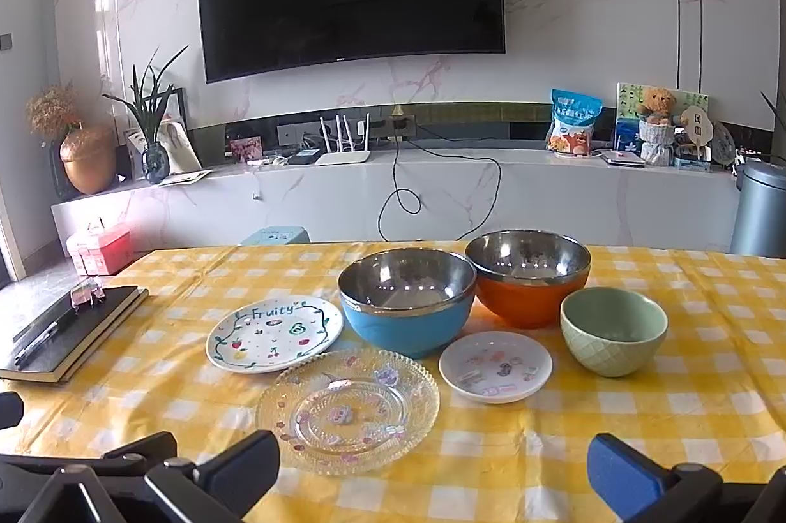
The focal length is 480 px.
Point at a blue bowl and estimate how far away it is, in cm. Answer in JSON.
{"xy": [384, 285], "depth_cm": 44.5}
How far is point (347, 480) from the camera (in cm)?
30.2
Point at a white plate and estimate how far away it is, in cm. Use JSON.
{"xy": [493, 368], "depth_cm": 39.5}
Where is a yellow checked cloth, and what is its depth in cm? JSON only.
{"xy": [770, 371], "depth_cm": 36.9}
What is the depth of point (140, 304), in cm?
53.7
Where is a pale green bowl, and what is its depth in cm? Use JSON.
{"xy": [618, 314], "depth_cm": 40.8}
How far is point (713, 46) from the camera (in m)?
1.35
